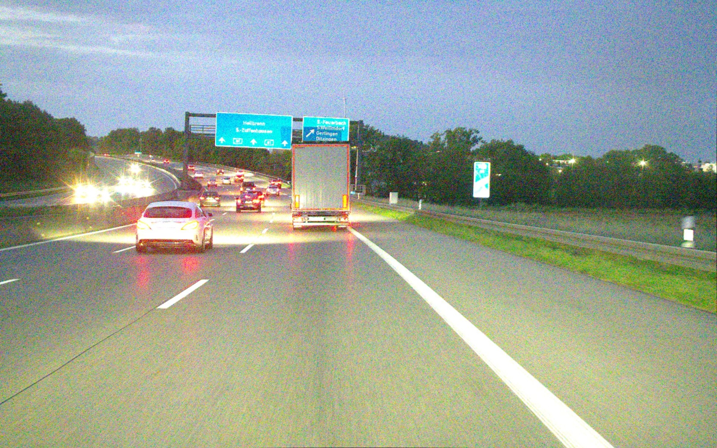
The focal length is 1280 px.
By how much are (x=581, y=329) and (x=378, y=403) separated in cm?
615

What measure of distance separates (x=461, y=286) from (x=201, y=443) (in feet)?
48.4

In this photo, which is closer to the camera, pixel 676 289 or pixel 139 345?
pixel 139 345

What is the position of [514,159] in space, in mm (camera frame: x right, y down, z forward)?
(6832, -2563, 55052)

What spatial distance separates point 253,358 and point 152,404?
9.01 feet

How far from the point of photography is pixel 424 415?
30.0 ft

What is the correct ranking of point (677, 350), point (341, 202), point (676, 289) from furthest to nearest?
point (341, 202) > point (676, 289) > point (677, 350)

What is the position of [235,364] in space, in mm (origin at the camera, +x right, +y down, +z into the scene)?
(-1121, 1333, 11841)

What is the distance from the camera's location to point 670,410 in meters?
9.41

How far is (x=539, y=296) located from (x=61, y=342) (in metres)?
9.16

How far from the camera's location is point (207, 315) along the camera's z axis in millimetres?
16687

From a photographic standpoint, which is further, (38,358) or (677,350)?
(677,350)

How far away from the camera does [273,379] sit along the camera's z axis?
1086 cm

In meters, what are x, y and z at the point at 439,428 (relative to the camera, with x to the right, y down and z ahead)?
(0.56, 1.40, 8.60)

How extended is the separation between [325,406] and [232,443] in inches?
64.4

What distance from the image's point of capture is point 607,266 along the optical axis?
2609 centimetres

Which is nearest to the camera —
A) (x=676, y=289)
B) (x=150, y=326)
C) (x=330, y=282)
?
(x=150, y=326)

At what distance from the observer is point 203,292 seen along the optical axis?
2076 cm

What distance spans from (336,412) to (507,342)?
4.94m

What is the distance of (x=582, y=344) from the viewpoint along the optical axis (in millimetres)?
13656

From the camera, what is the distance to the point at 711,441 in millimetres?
8122

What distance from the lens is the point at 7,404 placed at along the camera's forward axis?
9462 millimetres

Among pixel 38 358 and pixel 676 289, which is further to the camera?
pixel 676 289
